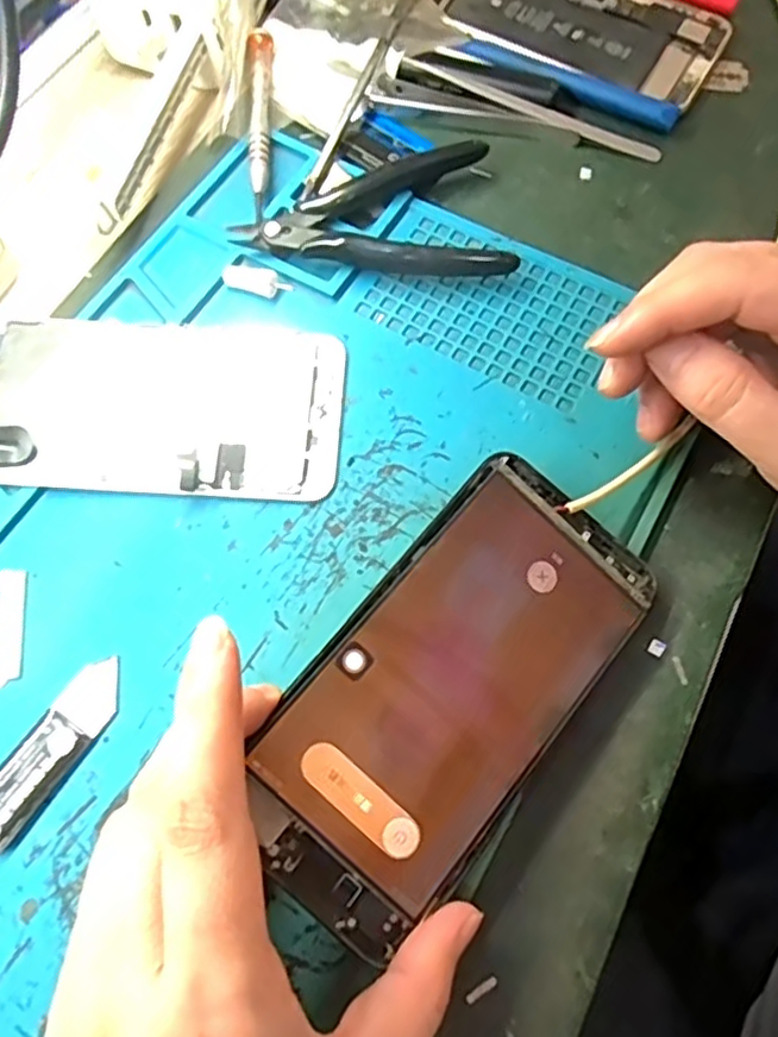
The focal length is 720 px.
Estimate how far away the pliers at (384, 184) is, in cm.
32.4
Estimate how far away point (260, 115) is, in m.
0.33
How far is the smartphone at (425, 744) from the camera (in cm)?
23.3
